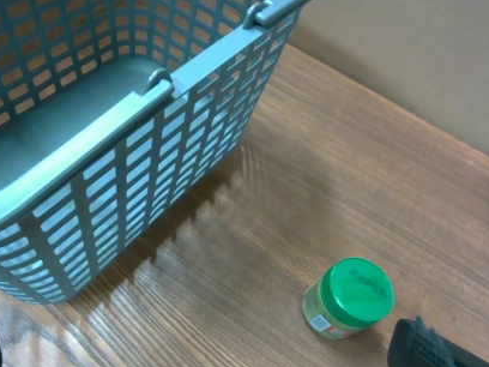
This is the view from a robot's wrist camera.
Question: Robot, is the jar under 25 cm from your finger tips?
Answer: no

